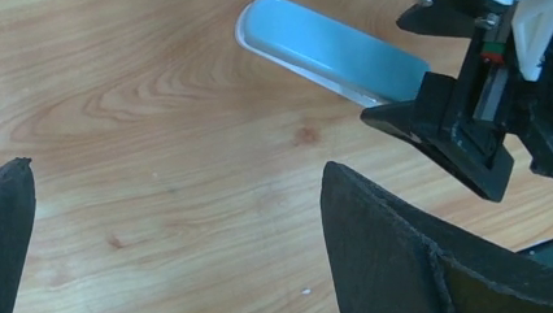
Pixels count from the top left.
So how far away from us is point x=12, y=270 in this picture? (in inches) Roughly 4.9 inches
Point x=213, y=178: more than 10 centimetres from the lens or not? Yes
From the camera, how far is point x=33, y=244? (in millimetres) Roughly 308 millimetres
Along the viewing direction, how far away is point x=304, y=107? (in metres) Roughly 0.349 metres
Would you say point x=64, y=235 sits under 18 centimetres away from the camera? No
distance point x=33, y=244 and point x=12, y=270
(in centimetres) Roughly 20.2 centimetres
